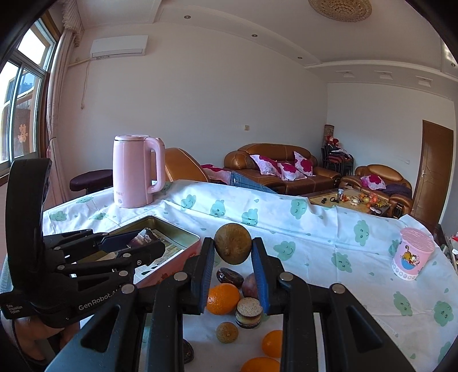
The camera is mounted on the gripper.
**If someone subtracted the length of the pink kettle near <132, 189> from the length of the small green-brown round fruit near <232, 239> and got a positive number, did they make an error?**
yes

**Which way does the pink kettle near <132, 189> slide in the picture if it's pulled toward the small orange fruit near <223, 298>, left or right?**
right

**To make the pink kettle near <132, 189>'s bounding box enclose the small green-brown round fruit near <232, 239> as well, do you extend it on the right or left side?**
right

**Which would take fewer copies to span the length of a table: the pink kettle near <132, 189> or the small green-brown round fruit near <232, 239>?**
the pink kettle

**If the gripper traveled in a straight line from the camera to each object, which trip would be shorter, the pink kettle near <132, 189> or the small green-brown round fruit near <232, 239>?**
the small green-brown round fruit

